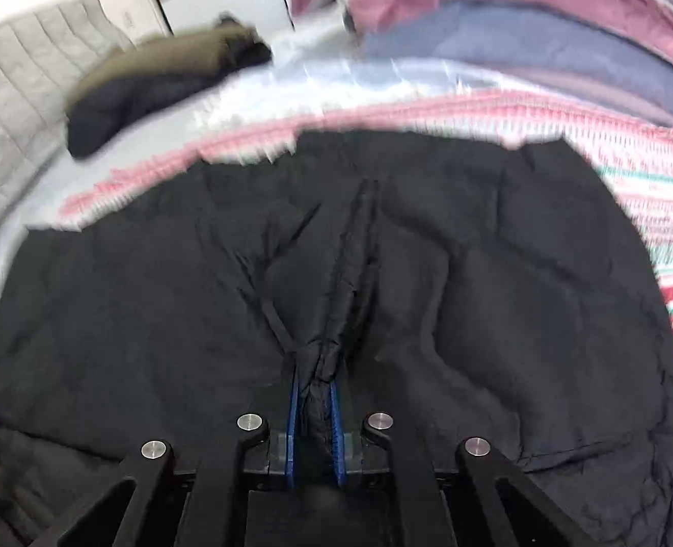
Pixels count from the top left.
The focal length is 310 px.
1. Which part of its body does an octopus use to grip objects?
An octopus grips objects with its arms, which are lined with suckers.
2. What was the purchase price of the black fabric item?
The photo cannot show its price.
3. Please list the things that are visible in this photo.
The photo shows a two-fingered gripper, black fabric, a patterned cover, a folded dark and olive item, a pale padded surface, and blue and pink fabrics.
4. How far into the scene is pixel (x=355, y=214), counting from the camera?
17.9 cm
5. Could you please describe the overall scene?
A two-fingered gripper is pinching a piece of black fabric that is spread over a surface with a red, white and green patterned cover. Behind it are a folded dark and olive item, a pale padded surface on the left, and blue and pink fabrics towards the right.
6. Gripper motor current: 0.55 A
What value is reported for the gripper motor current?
The reported gripper motor current is 0.55 A.
